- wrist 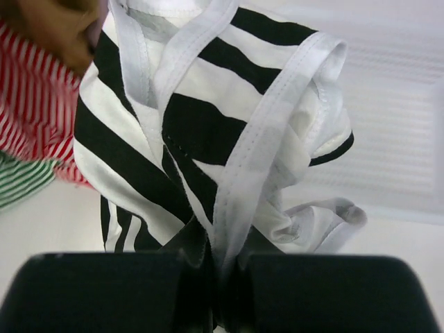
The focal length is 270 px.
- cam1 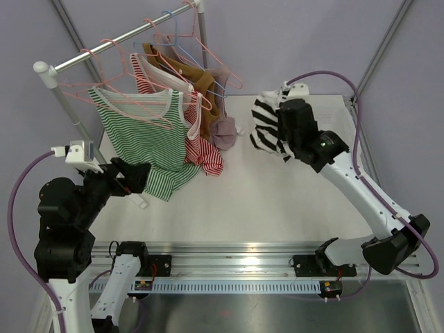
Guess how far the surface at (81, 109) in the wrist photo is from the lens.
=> 160 millimetres
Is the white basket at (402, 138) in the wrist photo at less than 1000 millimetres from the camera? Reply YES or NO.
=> YES
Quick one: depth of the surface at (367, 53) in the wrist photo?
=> 406 millimetres
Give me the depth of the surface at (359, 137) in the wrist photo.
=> 435 millimetres
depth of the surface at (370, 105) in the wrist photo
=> 446 millimetres
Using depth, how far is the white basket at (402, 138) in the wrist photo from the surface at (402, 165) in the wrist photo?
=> 44 millimetres
